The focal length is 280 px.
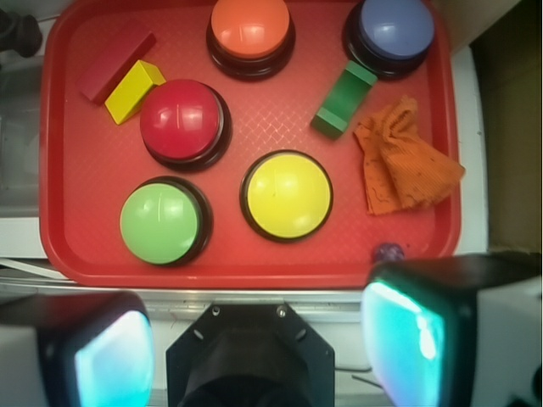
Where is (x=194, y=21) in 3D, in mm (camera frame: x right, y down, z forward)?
(-65, -191, 277)

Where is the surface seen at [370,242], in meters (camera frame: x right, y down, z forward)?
(0.111, 0.035, 0.274)

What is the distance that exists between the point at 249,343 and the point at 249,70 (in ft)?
0.804

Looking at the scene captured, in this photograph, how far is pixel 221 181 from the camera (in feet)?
0.906

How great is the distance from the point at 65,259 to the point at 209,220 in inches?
5.99

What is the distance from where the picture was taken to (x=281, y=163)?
241 millimetres

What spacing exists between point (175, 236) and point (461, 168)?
25.5 centimetres

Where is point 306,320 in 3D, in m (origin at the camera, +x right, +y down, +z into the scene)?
(0.047, 0.109, 0.268)

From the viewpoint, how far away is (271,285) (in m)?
0.264

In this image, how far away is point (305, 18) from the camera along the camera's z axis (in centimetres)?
27.6

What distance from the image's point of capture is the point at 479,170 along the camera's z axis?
10.79 inches

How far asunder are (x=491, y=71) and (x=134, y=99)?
36.2 centimetres

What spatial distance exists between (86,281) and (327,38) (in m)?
0.342

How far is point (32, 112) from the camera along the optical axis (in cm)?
28.5

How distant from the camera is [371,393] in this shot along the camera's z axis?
0.269 metres

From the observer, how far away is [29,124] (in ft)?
0.936

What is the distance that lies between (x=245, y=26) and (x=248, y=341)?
27.2 centimetres

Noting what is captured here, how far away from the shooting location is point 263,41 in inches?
9.62
